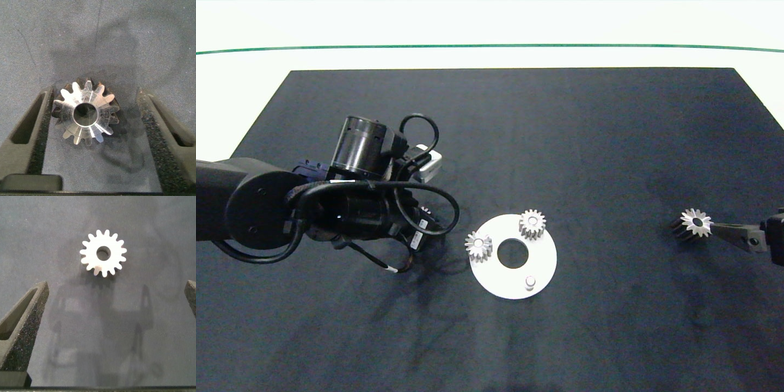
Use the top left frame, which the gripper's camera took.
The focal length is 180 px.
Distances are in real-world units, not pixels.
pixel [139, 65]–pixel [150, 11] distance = 37 millimetres
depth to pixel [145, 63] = 131 millimetres
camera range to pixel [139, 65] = 131 millimetres
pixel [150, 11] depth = 124 millimetres
